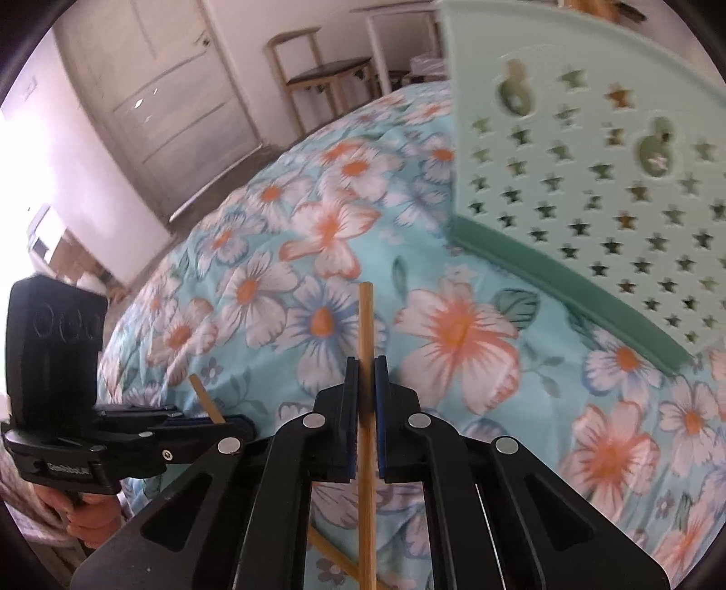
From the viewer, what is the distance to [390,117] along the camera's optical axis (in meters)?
0.263

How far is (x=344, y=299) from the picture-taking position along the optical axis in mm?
148

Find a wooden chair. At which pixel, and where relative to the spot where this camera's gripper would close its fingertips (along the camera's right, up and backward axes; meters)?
[318,68], offset (-0.296, 1.321, -1.012)

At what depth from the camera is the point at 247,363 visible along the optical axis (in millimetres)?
141

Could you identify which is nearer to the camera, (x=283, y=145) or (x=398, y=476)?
(x=398, y=476)

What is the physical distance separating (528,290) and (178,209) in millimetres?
1813

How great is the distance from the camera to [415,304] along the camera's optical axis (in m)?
0.138

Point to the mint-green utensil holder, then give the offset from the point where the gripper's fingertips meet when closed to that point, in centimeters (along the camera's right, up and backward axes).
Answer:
(590, 182), offset (9.0, 8.5, 4.8)

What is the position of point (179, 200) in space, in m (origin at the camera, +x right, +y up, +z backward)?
(-1.153, 0.595, -1.312)

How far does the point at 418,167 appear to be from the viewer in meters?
0.184

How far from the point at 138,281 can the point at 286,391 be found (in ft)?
4.994

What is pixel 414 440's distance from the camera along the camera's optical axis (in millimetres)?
71

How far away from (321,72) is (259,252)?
1.389 m

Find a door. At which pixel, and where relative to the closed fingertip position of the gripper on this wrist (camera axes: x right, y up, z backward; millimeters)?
[173, 105], offset (-1095, 1109, -826)

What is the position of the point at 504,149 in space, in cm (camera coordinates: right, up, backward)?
(6.1, 6.8, -10.3)

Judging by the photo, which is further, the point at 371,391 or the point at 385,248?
the point at 385,248

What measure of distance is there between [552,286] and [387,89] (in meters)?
1.441

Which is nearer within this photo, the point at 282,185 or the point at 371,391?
the point at 371,391

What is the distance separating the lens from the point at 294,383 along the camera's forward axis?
131 mm

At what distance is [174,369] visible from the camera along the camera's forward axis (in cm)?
14.9
